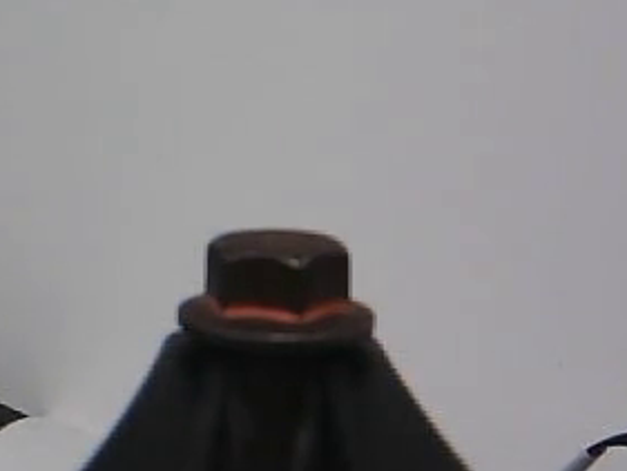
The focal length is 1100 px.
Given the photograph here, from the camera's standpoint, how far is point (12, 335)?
2.767ft

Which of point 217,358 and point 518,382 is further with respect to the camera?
point 518,382

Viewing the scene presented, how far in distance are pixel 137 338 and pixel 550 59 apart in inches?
14.11

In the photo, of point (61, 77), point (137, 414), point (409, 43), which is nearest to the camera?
point (137, 414)

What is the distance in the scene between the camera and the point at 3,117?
0.791 metres

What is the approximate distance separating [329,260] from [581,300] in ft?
1.877

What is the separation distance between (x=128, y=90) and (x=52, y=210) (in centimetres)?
11.6

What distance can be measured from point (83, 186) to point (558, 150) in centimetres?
33.6

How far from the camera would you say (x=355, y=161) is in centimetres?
69.0

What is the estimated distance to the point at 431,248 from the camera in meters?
0.687

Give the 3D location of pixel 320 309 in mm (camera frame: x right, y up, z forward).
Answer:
(1, -7, 108)

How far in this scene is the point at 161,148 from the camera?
2.452ft

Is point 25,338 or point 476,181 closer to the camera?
point 476,181

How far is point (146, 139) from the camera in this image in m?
0.750

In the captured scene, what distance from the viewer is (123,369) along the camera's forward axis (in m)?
0.811

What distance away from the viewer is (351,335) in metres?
0.108

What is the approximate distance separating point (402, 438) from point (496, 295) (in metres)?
0.594

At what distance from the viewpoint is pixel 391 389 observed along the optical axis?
0.104 m

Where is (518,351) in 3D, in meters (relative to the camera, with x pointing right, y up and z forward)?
(0.123, -0.068, 0.686)

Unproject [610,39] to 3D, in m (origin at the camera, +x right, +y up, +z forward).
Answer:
(0.162, 0.108, 0.607)

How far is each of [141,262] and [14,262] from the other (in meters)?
0.112

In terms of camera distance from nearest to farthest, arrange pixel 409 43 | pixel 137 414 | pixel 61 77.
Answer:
pixel 137 414
pixel 409 43
pixel 61 77
